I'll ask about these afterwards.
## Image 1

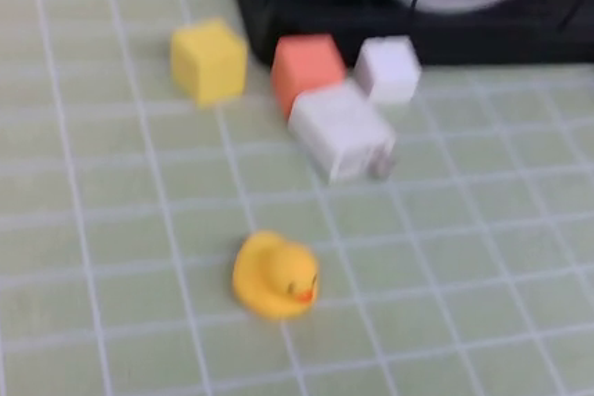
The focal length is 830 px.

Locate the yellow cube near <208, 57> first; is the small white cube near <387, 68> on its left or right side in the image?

right

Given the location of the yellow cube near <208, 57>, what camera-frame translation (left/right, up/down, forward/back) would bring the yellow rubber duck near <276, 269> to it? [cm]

left by 4.4 cm; up by 13.1 cm; forward by 8.2 cm

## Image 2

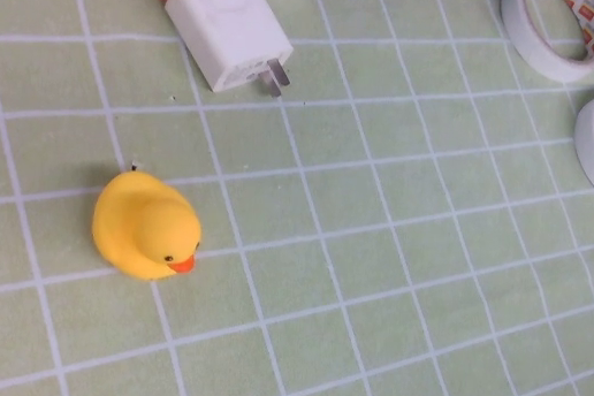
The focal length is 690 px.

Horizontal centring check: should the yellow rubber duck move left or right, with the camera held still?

right

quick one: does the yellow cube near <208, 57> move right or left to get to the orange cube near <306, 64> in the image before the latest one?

right

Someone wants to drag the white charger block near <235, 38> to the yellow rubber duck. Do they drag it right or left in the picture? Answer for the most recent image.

left

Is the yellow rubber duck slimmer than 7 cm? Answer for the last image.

yes

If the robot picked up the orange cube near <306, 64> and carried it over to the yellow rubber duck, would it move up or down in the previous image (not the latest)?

down

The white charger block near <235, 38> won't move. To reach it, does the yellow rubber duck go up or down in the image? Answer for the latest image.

up

